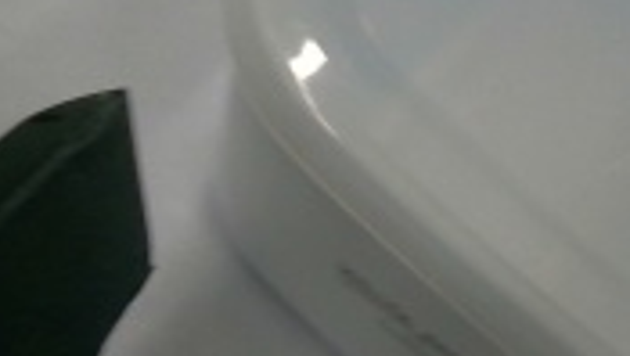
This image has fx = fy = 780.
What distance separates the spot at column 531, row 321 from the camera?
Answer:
~9.1 cm
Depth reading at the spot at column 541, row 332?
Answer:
~9.1 cm
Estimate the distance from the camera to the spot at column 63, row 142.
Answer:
~9.1 cm
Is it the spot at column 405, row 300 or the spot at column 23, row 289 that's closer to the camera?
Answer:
the spot at column 23, row 289
